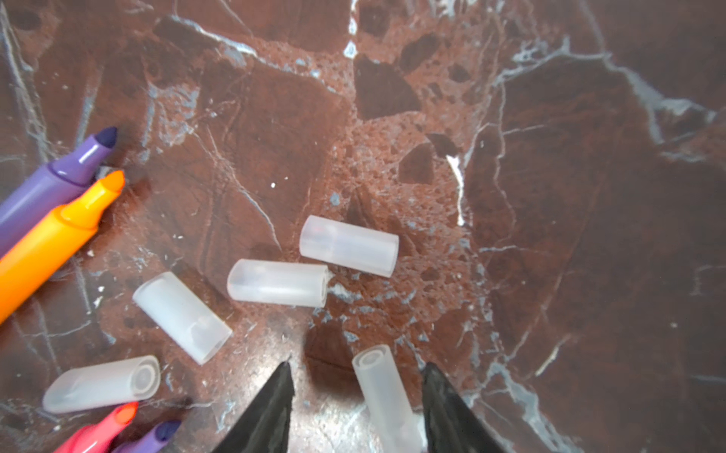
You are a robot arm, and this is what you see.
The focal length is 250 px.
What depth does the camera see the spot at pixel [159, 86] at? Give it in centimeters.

Looks like 11.3 centimeters.

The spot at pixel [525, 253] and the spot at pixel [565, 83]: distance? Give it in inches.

Straight line: 2.6 inches.

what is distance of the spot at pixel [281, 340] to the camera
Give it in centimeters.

Maybe 10.8 centimeters.

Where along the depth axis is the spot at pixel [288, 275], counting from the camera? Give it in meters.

Roughly 0.097 meters from the viewpoint.

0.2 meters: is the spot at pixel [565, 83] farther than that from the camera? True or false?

False.

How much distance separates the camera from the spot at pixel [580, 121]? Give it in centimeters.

I'd estimate 10.1 centimeters.

